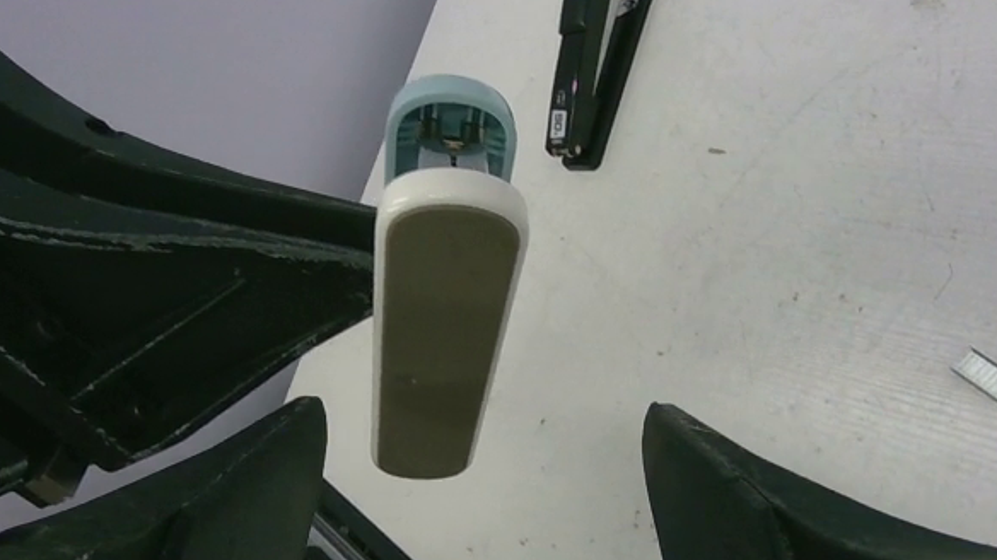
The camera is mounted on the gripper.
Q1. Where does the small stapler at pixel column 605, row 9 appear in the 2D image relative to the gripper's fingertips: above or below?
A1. above

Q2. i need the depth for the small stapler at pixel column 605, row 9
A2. ~46.6 cm

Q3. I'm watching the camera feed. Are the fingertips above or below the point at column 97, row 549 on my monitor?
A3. above

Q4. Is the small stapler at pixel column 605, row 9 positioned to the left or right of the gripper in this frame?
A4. right

